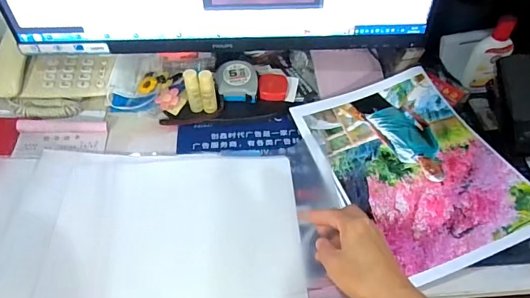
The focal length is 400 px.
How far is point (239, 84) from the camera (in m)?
0.617
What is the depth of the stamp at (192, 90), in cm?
59.4
